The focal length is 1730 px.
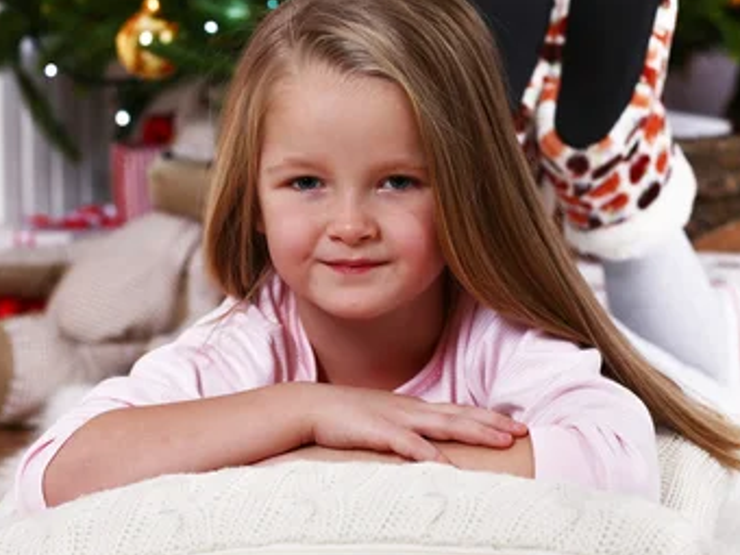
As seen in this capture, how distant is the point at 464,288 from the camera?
1.38 m

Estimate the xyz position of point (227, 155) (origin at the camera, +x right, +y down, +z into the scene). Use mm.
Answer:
(-111, -95, 1352)

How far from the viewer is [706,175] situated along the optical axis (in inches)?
86.7

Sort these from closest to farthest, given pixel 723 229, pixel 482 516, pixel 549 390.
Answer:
pixel 482 516 → pixel 549 390 → pixel 723 229

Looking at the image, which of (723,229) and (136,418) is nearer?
(136,418)

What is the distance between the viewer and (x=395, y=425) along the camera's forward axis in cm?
124

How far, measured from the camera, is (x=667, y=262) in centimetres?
179

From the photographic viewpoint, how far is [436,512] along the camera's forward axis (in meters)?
1.09

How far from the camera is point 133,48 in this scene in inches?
88.9

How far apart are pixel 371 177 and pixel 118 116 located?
1323 mm

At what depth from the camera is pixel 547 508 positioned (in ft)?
3.57

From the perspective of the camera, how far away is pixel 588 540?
1063 millimetres

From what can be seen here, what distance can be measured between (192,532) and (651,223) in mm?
793

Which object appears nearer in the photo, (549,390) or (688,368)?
(549,390)

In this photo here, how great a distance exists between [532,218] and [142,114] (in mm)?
1429

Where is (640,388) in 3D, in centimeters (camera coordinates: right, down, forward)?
(21, 9, 136)

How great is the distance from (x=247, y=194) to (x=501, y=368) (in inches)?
9.5

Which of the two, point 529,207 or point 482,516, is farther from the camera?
point 529,207

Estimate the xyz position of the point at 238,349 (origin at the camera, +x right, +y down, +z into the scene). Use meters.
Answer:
(-0.11, 0.06, 1.39)

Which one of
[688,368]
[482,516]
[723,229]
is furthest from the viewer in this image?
[723,229]

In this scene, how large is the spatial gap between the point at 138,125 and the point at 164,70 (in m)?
0.44

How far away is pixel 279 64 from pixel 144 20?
3.28ft

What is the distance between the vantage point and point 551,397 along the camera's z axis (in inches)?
50.2
